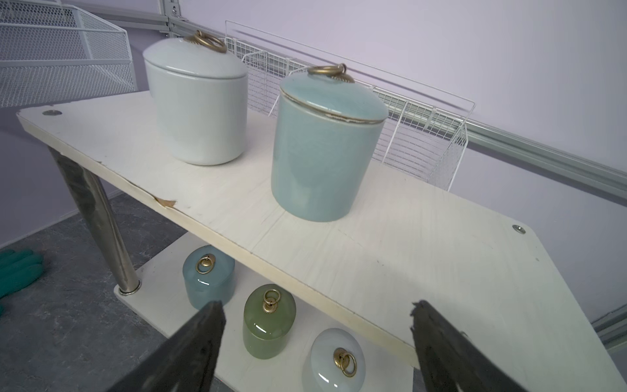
To bring the white canister near (197, 75) toward the blue canister near (331, 115), should the gripper drag it rightward in the image? Yes
Reading the photo as a north-up map, which of the blue canister near (331, 115) or the green canister near (271, 305) would you reach first when walking in from its southern edge? The green canister
Would a hand coming straight in from the right edge of the frame pass the white canister near (197, 75)'s horizontal position before reaching the blue canister near (331, 115)'s? No
Suppose the blue canister near (331, 115) and the green canister near (271, 305) were shifted, keeping their distances from the camera, so it looked straight through both. Which would be in front, the green canister near (271, 305) or the blue canister near (331, 115)? The blue canister
For a loop over y counting down from height-1 in top-left-origin pixel coordinates, which is reached first, the blue canister near (331, 115) or the green canister near (271, 305)? The green canister
